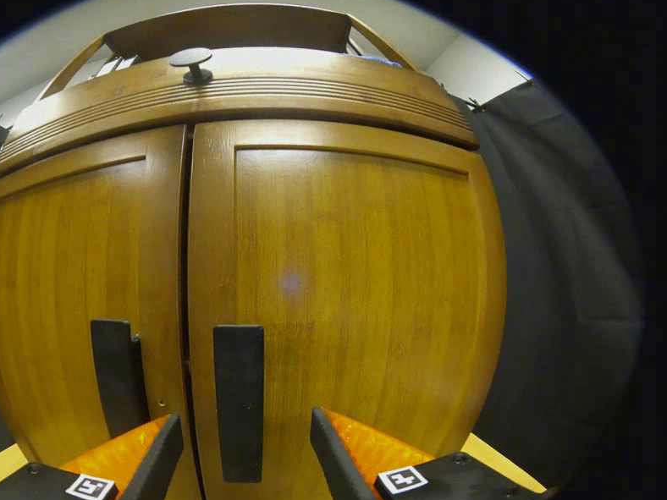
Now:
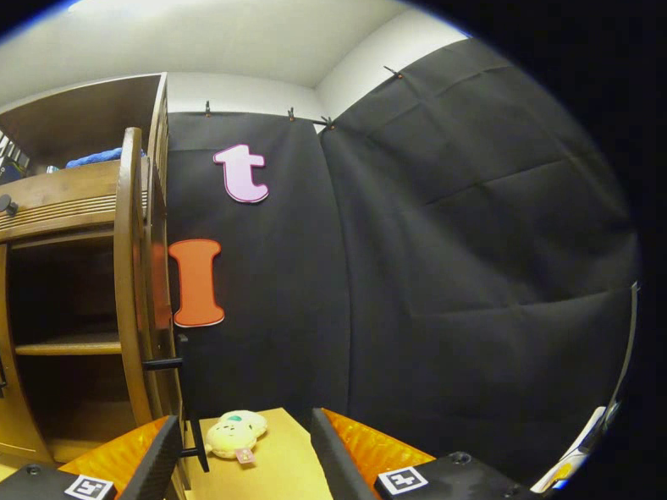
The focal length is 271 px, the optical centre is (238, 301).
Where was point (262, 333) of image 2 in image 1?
hidden
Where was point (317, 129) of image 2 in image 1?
[469, 108]
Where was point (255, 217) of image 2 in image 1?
hidden
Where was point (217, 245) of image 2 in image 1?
hidden
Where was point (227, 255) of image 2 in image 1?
hidden
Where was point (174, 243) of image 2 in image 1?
hidden
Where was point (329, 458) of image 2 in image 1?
on the gripper
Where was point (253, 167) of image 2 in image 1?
hidden
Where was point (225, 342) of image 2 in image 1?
hidden
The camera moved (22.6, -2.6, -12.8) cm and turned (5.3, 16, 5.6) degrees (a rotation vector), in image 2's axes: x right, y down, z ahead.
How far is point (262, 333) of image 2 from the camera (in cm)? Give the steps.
Same point in image 1: hidden, so can't triangulate
Estimated depth ≈ 60.6 cm
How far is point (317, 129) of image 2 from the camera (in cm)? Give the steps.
Same point in image 1: (469, 108)
Lens distortion: too large to triangulate
Estimated depth ≈ 67.8 cm
